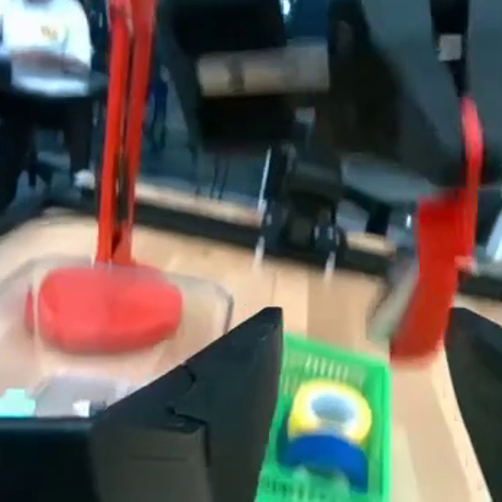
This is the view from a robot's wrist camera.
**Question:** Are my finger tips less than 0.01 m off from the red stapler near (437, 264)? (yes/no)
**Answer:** no

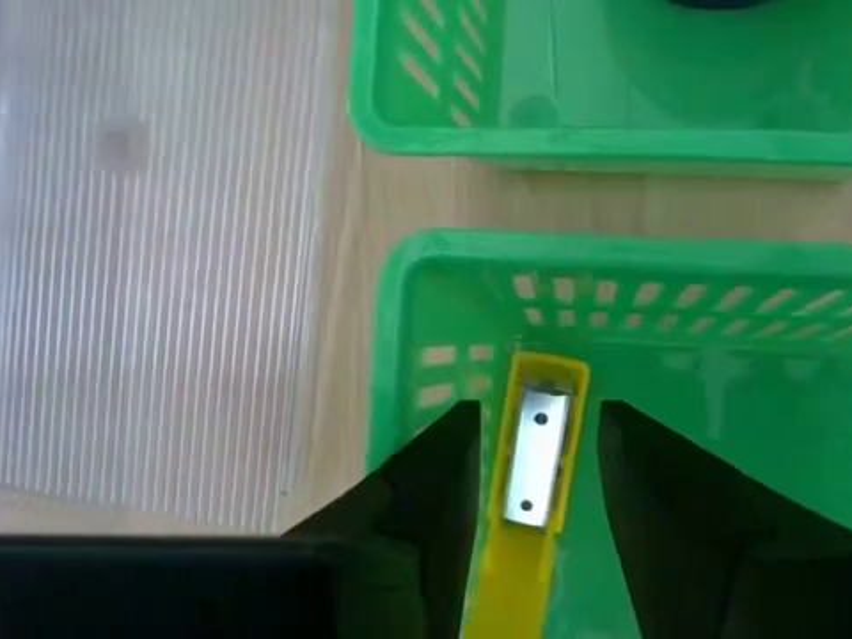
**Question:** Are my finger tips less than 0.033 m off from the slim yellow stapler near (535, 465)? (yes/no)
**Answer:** yes

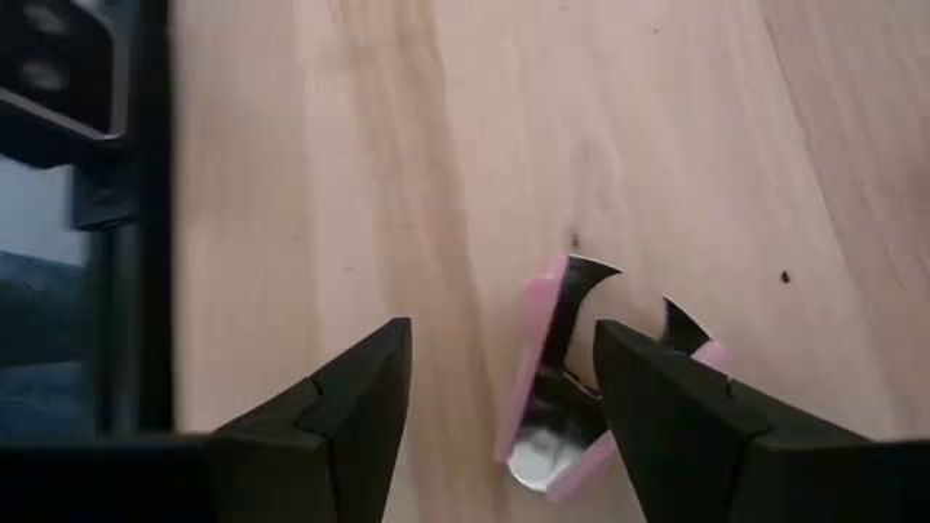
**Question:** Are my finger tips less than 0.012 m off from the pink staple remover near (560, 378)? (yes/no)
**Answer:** no

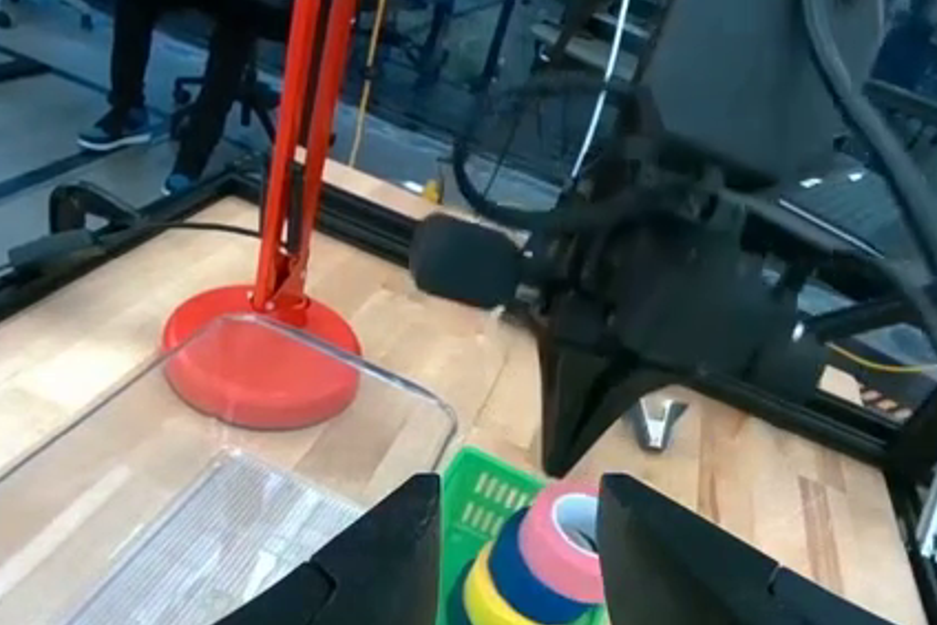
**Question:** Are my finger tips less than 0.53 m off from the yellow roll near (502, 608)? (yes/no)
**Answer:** yes

